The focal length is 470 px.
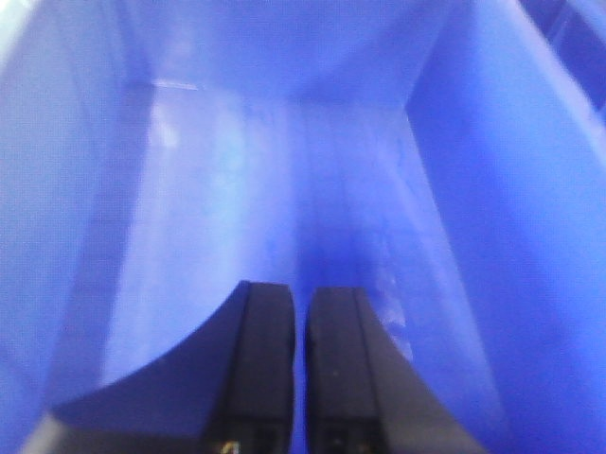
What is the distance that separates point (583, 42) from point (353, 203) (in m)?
0.250

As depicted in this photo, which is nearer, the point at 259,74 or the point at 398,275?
the point at 398,275

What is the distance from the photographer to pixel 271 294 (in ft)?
0.339

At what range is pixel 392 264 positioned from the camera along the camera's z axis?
397 mm

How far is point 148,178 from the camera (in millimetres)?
412

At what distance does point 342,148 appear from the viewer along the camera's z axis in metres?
0.479

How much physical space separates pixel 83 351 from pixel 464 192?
1.046 feet

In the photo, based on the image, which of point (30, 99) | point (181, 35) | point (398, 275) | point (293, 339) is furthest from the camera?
point (181, 35)

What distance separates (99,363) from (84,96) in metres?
0.194

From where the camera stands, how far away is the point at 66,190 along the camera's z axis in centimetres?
32.3

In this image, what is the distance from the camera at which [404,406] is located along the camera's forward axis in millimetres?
71

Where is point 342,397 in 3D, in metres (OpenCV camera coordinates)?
(0.008, 0.030, 0.073)

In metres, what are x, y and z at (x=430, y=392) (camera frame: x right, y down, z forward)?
(0.022, 0.030, 0.075)

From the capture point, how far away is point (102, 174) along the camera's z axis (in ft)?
1.329

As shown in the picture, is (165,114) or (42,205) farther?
(165,114)

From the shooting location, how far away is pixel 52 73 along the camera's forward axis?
0.960ft

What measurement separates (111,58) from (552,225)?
381 millimetres

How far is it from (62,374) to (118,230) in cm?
11.5

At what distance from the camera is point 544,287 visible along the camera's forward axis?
11.91 inches

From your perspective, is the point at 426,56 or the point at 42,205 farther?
the point at 426,56

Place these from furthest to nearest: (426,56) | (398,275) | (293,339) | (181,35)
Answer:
(426,56), (181,35), (398,275), (293,339)

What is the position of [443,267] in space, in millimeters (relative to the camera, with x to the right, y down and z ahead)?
(131, 53, 403)

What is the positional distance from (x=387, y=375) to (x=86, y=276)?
31.2 cm
